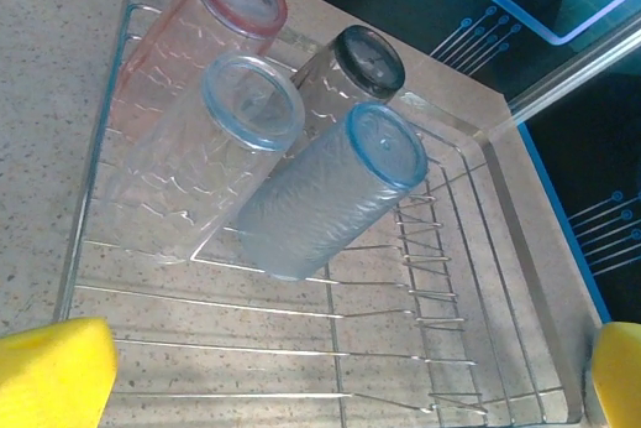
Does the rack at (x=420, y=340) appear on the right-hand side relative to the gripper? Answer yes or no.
yes
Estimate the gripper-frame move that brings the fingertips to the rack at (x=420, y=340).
69 mm right, 297 mm down, 284 mm forward
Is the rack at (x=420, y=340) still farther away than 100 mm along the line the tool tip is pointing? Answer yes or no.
yes
